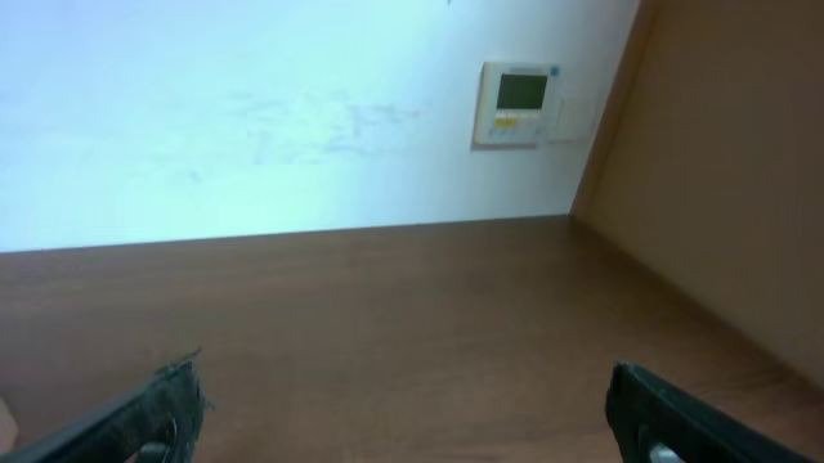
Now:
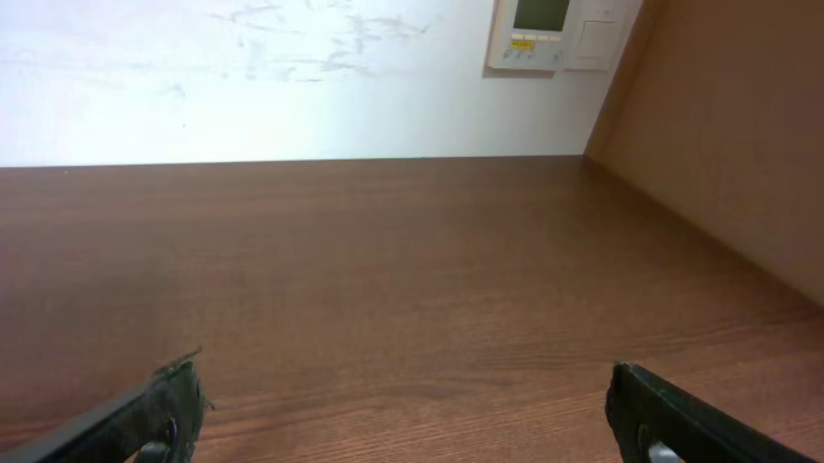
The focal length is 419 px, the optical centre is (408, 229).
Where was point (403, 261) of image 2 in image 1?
[402, 335]
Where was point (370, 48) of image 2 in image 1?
[367, 132]
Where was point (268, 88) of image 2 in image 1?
[275, 170]
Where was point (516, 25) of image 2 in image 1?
[499, 106]
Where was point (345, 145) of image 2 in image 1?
[346, 217]
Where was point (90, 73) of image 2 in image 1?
[116, 166]
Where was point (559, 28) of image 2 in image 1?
[538, 107]
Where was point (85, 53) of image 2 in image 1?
[112, 149]
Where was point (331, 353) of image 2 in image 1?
[338, 433]
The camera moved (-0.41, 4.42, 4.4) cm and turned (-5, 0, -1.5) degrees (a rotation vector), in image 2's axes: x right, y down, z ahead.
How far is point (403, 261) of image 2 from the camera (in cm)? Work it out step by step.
Match in image 1: (402, 335)
Lens distortion: small
With the camera's turn undone = (402, 335) rotated by (5, 0, 1.5) degrees = (400, 297)
Shift in y = 297 - 261 = 36 px
Pixels from centre = 297 - 229 = 68 px
Depth = (focal length * move down - pixels from centre * move ahead) / shift = (419 * 4.42 - 68 * 4.4) / 36 = (1851.98 - 299.2) / 36 = 1552.78 / 36 = 43.1 cm
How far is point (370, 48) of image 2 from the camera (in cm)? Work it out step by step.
Match in image 1: (367, 132)
Lens distortion: small
With the camera's turn undone = (367, 132) rotated by (5, 0, 1.5) degrees = (369, 92)
Shift in y = 92 - 48 = 44 px
Pixels from centre = 92 - 229 = -137 px
Depth = (focal length * move down - pixels from centre * move ahead) / shift = (419 * 4.42 - (-137) * 4.4) / 44 = (1851.98 - (-602.8)) / 44 = 2454.78 / 44 = 55.8 cm
